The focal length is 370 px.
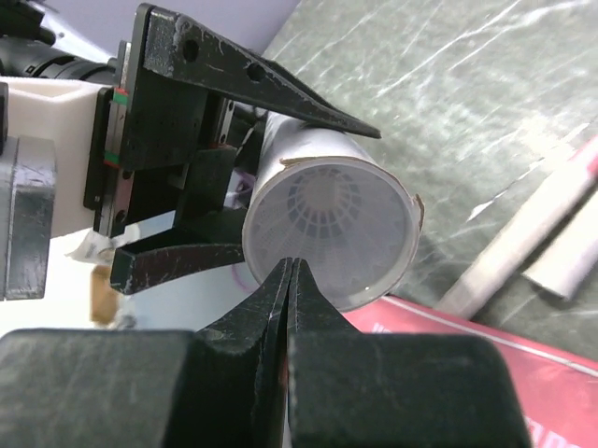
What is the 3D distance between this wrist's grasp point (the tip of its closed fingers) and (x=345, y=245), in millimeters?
32

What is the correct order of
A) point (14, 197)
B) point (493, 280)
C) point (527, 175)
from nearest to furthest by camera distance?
point (14, 197), point (493, 280), point (527, 175)

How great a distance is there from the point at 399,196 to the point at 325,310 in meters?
0.068

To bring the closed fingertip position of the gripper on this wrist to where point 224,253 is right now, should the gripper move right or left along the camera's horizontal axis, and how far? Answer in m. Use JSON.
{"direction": "left", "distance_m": 0.036}

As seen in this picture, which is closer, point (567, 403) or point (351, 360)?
point (351, 360)

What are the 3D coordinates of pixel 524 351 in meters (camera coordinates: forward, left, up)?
(0.234, -0.141, -0.084)

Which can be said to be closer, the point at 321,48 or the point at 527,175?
the point at 527,175

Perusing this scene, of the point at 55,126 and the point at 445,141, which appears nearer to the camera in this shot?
the point at 55,126

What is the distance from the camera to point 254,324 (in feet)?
0.271

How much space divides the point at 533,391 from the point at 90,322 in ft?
9.072

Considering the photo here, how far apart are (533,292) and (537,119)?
5.63 inches

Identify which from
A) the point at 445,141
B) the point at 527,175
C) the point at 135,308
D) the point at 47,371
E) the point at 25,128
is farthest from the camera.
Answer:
the point at 135,308

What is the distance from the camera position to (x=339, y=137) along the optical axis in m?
0.169

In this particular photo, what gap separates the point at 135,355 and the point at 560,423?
0.879ft

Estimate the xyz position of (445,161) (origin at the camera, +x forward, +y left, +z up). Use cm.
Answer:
(35.0, -13.3, 5.8)

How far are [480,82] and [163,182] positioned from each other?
0.308 metres

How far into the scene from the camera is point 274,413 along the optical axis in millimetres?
67

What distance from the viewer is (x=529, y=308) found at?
26.9cm

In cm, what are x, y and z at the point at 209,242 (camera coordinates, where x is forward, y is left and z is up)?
(18.2, 4.8, -1.0)

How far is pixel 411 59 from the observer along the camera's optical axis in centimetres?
41.3

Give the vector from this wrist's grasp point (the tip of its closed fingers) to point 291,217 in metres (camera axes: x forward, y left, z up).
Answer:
(0.017, 0.001, 0.020)

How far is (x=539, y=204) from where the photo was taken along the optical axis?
26.3 cm

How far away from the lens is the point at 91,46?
1.349ft

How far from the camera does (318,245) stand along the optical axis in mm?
171

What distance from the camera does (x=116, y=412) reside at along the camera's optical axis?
30 mm

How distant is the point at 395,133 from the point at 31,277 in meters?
0.364

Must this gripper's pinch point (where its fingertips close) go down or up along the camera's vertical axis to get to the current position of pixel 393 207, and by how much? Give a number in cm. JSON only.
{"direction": "up", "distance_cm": 2.4}
